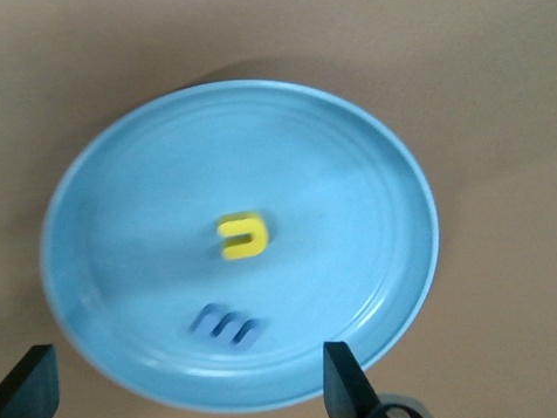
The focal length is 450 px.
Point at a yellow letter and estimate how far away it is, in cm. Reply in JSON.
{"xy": [242, 235], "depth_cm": 24.1}
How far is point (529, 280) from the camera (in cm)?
27.0
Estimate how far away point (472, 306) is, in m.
0.28
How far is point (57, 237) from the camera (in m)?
0.22
